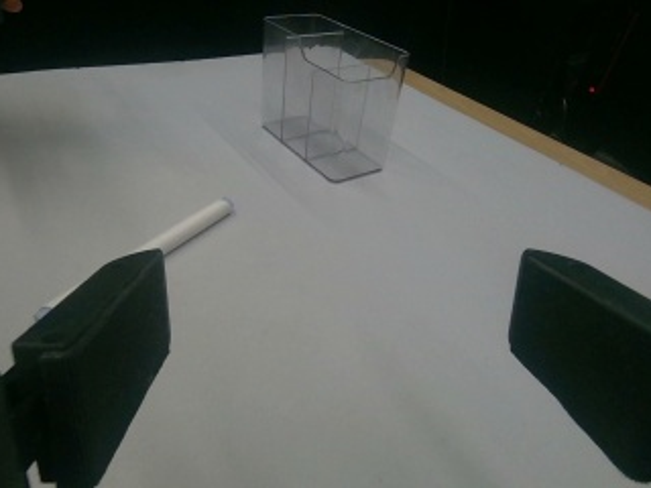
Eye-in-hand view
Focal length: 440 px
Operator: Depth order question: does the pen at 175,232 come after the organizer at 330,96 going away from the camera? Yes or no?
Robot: No
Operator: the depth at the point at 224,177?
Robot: Roughly 36.0 centimetres
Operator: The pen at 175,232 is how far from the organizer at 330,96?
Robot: Roughly 15.7 centimetres
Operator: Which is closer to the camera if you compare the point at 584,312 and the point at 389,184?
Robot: The point at 584,312
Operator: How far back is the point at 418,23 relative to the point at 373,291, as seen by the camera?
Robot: Roughly 119.7 centimetres
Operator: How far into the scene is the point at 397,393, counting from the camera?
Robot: Roughly 22.2 centimetres
